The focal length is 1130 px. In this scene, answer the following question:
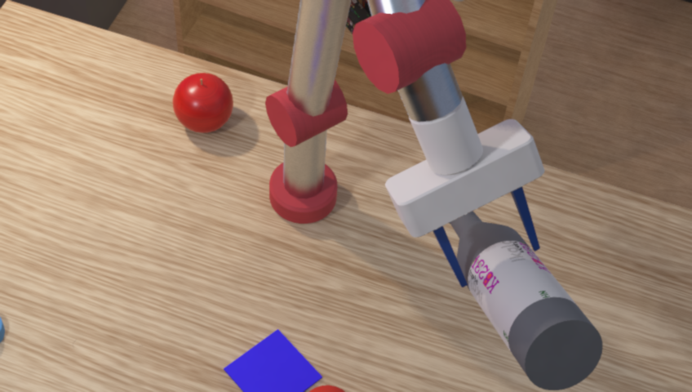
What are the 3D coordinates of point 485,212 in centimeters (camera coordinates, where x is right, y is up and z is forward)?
(19.1, -2.3, 154.3)

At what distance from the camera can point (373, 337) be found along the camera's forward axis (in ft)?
4.664

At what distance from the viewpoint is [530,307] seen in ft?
3.408

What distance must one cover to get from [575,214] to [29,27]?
2.782 ft

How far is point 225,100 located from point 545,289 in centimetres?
64.8

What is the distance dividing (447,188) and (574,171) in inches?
67.72

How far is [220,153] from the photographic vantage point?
5.175 feet

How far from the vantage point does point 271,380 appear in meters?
1.376

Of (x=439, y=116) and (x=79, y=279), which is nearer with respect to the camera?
(x=439, y=116)

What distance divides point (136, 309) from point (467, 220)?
1.505 feet

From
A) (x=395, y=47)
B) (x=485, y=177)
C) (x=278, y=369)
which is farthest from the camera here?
(x=278, y=369)

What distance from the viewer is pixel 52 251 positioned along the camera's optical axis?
1.470 metres

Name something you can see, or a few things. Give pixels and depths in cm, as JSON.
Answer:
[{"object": "tile", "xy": [272, 367], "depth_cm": 138.6}, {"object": "bottle", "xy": [526, 305], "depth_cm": 104.3}]

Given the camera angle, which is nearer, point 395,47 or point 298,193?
point 395,47

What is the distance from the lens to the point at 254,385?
4.497ft

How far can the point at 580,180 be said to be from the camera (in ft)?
5.193

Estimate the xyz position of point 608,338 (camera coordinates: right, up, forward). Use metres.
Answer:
(0.333, -0.181, 1.439)

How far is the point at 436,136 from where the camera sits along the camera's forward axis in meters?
1.039
